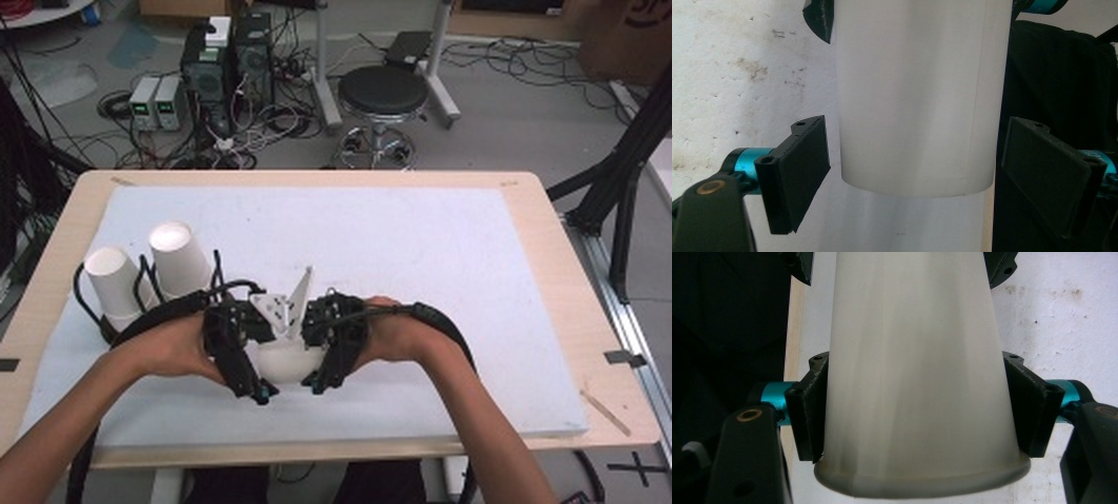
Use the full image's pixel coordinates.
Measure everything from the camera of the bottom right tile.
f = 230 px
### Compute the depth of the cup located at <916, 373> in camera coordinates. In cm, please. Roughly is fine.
7 centimeters

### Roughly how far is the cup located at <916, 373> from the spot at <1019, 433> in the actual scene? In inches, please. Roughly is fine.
2 inches

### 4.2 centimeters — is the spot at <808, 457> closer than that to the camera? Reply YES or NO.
NO

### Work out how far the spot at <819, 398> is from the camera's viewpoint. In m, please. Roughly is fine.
0.08 meters

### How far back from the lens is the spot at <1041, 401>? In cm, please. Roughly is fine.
7 centimeters

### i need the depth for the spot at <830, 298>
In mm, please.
174 millimeters

